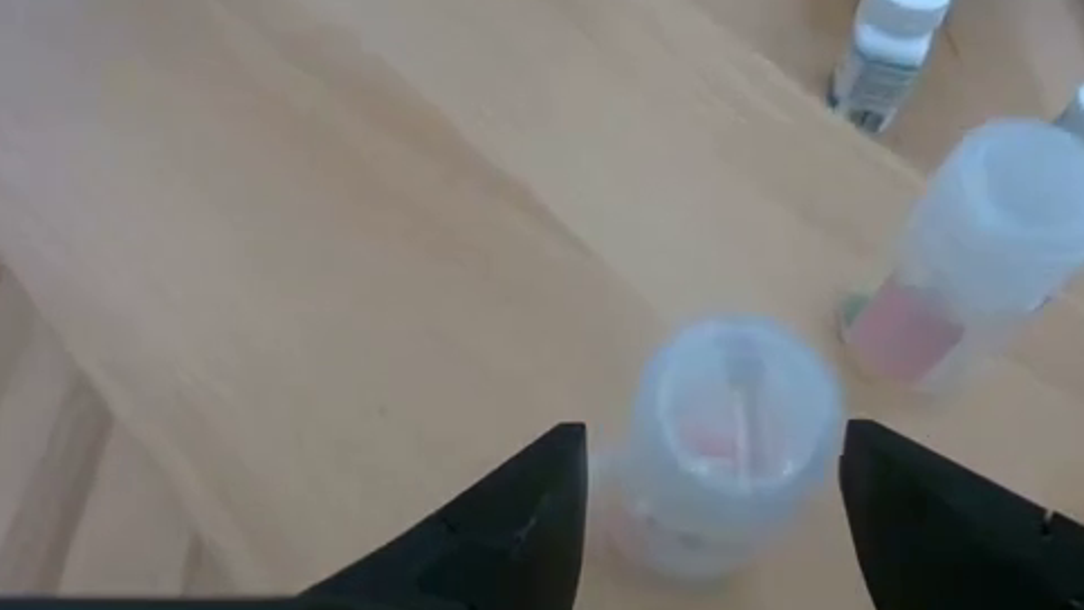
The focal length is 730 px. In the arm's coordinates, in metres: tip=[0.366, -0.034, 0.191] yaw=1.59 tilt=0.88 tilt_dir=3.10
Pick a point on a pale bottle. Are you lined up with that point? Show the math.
Pale bottle: pixel (721, 445)
Going straight down, the gripper lands at: (712, 447)
Error right in the picture ≈ 0.000 m
Error up in the picture ≈ -0.003 m
Picture right, in the arm's axes = (cos(yaw), sin(yaw)) = (cos(1.59), sin(1.59)) = (-0.019, 1.000)
Picture up, in the arm's axes = (-sin(yaw), cos(yaw)) = (-1.000, -0.019)
Move = error right × picture right + error up × picture up = 0.000 × (-0.019, 1.000) + (-0.003) × (-1.000, -0.019) = (0.003, 0.000) m
Target = tip + move = (0.366, -0.034) + (0.003, 0.000) = (0.369, -0.034) m
Distance to move = √(0.003² + 0.000²) = 0.003 m
Lined up (within 0.02 m)? 0.003 < 0.02, so yes
